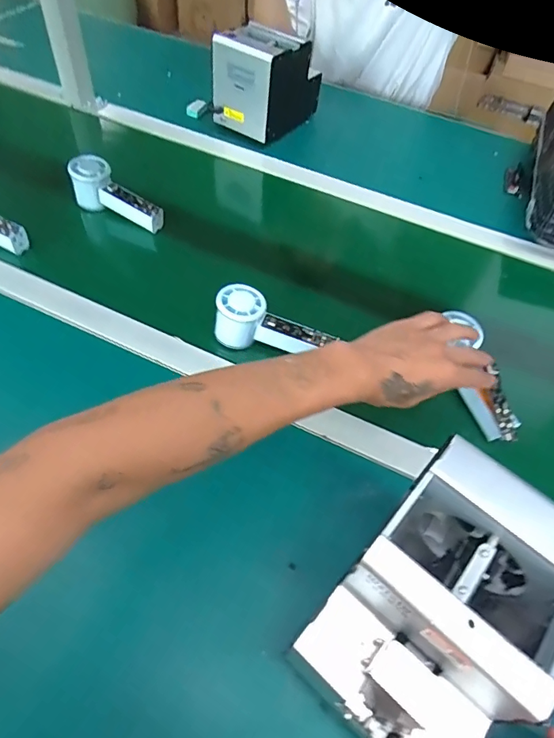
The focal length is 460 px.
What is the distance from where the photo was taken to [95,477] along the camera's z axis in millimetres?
266

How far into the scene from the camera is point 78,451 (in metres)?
0.262

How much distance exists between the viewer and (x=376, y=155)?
0.896m

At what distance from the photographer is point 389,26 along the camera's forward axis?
912 mm

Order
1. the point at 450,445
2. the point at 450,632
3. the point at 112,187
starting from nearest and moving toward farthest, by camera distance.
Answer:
the point at 450,632
the point at 450,445
the point at 112,187

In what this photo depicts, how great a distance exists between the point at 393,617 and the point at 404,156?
0.840 metres

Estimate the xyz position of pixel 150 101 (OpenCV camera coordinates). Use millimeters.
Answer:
(-475, -1002, 1723)

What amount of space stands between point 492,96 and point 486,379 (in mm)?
2010

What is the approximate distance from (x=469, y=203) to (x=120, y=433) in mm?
742

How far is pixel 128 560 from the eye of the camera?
0.438 metres

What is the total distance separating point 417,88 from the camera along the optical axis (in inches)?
39.87

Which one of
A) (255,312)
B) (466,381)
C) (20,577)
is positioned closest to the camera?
(20,577)

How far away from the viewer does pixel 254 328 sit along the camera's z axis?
21.33 inches

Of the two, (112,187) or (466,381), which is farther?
(112,187)

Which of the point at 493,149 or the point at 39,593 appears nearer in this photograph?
the point at 39,593

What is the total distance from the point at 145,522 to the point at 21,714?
0.555ft

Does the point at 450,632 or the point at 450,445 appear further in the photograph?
the point at 450,445

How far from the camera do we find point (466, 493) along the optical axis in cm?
31.9

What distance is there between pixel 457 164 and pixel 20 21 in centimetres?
109.7

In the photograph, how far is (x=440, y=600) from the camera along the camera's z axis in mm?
277

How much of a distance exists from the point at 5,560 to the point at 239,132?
81.6 centimetres

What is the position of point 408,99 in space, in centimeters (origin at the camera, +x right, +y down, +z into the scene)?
(29.6, -60.6, 103.6)

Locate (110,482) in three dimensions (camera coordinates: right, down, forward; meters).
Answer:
(-0.100, 0.068, 0.277)
